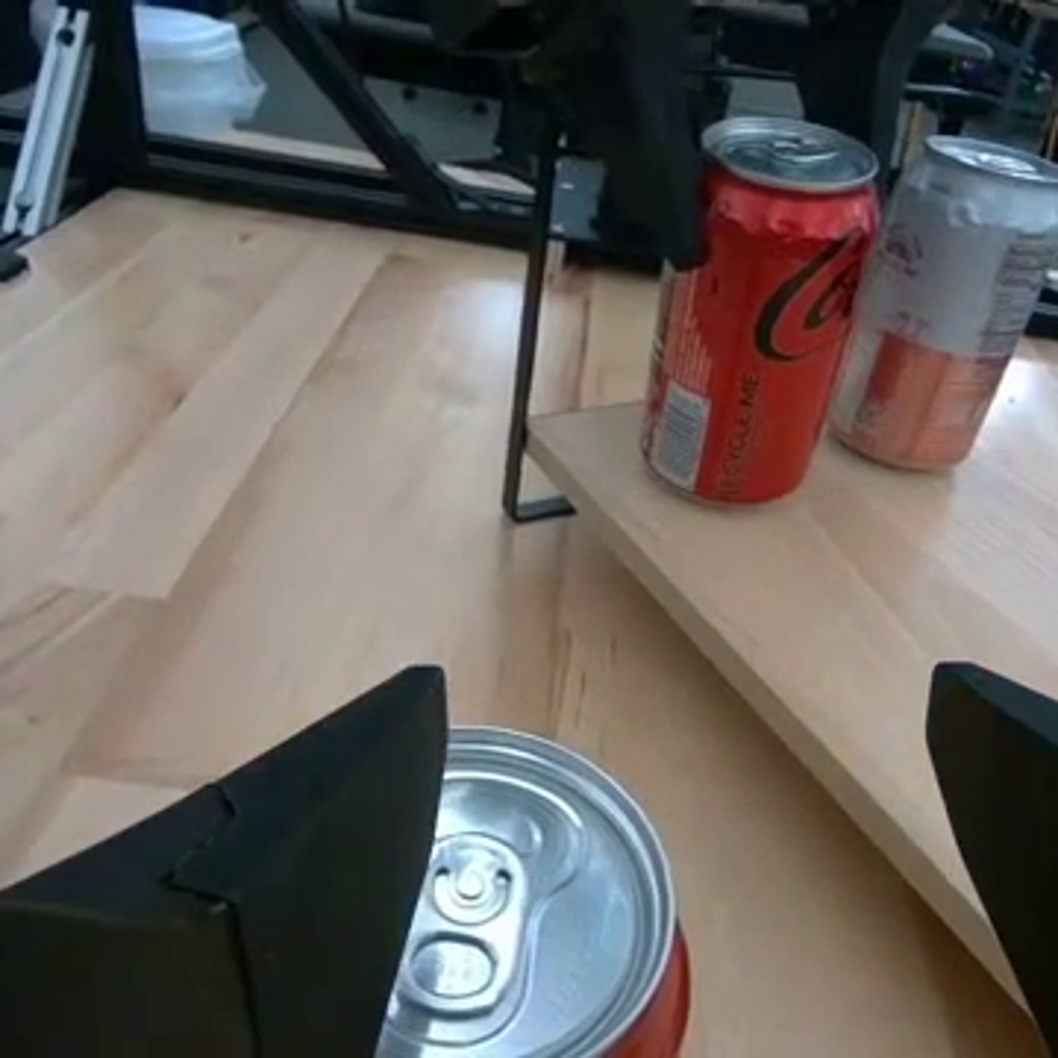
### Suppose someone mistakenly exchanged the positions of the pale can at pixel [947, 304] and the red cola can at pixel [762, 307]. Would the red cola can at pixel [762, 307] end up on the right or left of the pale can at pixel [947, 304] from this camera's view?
right

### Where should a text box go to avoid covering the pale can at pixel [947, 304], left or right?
left

